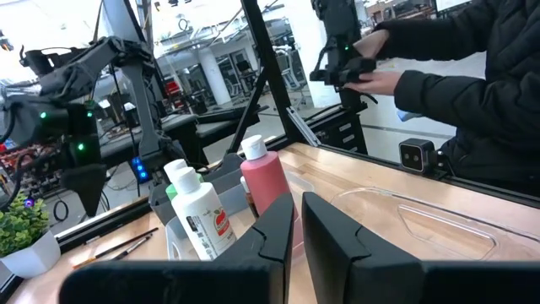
Question: What's the distance from my viewpoint to the surface at (265, 80), in centimetres? Round it. Number only.
Answer: 81

Question: Can you tell how far the surface at (494, 16) is from the camera, in centimetres? Round it. Number only.
Answer: 54

Question: Need depth of the surface at (26, 251) from the camera. Report lengths in centimetres. Round it. Number only.
Answer: 53

Question: How much further from the camera does the surface at (4, 202) appear to be than the surface at (359, 252), in centimetres? Round it. Number only.
Answer: 47

Question: what is distance between the surface at (359, 252) and the surface at (26, 251)
Report lengths in centimetres. Round it. Number only.
Answer: 70

Question: What depth would a depth sensor at the camera report for the surface at (426, 242), in centimetres? Round it. Number only.
Answer: 32

Question: How far from the surface at (265, 80) is the surface at (4, 202), in centimetres? Round it. Number only.
Answer: 66

Question: Distance of the surface at (304, 290) from camera < 10 cm? Write 1 for yes and 0 for no.
Answer: 0

